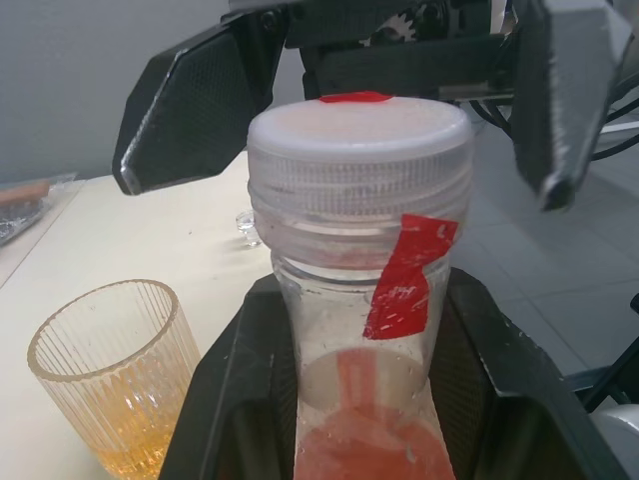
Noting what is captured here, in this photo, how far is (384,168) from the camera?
52 mm

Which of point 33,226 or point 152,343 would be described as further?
point 33,226

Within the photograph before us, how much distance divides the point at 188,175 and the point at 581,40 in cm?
7.1

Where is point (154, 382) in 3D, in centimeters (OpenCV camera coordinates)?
(-7.8, 6.8, 18.3)

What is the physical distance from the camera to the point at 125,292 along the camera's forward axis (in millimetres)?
219

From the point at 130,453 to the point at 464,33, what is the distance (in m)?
0.23

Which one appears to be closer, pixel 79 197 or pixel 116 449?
pixel 116 449

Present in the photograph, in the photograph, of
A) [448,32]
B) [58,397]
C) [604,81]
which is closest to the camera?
[604,81]

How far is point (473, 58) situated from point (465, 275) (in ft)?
0.20

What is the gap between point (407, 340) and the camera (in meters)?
0.07

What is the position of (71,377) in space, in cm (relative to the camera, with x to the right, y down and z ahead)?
(-10.5, 5.9, 16.3)

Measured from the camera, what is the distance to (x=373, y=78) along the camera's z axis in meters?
0.11

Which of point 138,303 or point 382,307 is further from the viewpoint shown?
point 138,303

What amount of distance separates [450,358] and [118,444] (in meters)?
0.19

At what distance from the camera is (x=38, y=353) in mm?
176

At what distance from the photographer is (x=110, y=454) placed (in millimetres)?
190

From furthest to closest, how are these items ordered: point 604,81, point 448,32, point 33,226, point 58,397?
point 33,226, point 58,397, point 448,32, point 604,81

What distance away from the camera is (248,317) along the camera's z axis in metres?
0.07

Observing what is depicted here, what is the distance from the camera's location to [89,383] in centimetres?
16.4

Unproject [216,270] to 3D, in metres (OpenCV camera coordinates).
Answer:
(-0.096, 0.031, 0.365)

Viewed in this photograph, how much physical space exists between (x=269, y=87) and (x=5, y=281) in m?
0.42

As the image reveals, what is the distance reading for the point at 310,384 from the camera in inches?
2.86
